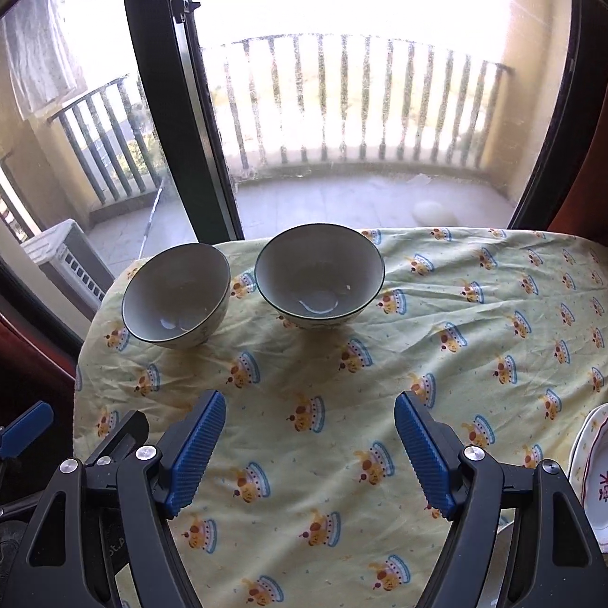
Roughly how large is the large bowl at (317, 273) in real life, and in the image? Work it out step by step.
Physical size: about 12.0 cm
Edge pixels: (279, 312), (359, 232)
Apparent size = sqrt((359 - 279)^2 + (312 - 232)^2) = 113 px
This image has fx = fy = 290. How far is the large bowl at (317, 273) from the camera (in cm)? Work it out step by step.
Distance from the camera = focal length * physical size / apparent size = 290 * 12.0 / 113 = 30.8 cm
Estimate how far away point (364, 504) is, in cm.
21.5
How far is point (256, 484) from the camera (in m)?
0.230
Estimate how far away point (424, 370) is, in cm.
28.1
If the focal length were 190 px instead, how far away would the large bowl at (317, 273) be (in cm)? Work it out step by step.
Distance from the camera = focal length * physical size / apparent size = 190 * 12.0 / 113 = 20.2 cm
